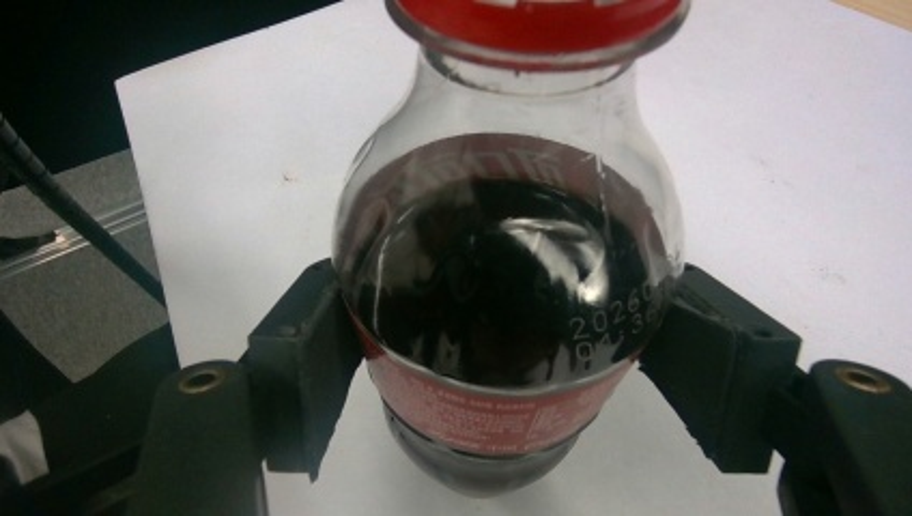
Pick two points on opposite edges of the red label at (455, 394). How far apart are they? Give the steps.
True size ≈ 4.4 cm
Opposite edges: (376, 384), (595, 413)
Size in pixels = √((595 − 376)² + (413 − 384)²) = 221 px
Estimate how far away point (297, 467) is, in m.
0.07
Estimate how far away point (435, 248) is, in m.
0.07
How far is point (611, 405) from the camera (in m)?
0.18
